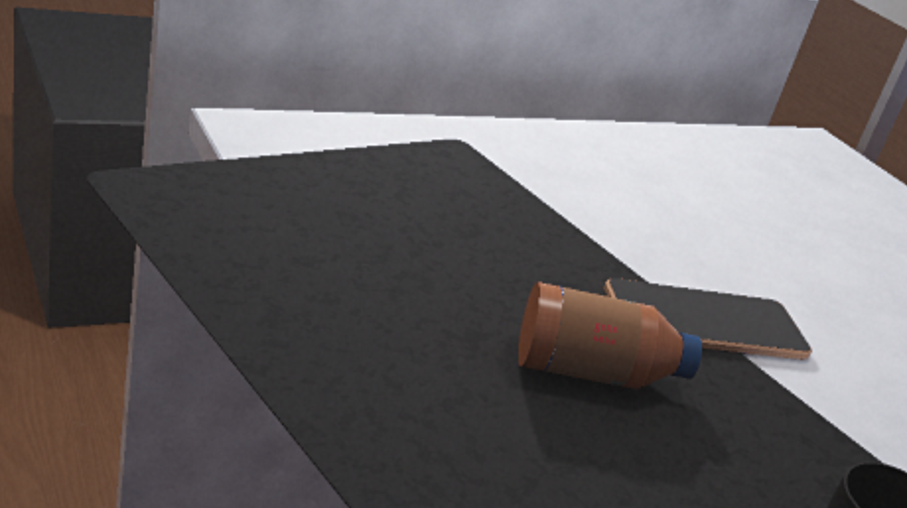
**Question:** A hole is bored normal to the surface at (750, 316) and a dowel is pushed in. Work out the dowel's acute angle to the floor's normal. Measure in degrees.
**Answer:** approximately 0°

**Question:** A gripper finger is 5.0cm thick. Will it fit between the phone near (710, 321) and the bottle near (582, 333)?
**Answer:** no

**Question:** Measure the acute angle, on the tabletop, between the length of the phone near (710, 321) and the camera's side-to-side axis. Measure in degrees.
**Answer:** approximately 7°

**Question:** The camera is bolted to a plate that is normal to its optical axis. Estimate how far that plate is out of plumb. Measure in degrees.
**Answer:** approximately 29°

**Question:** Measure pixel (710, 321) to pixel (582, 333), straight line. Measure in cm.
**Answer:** approximately 17.0cm

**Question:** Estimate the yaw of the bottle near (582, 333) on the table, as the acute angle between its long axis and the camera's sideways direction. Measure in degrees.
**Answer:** approximately 2°

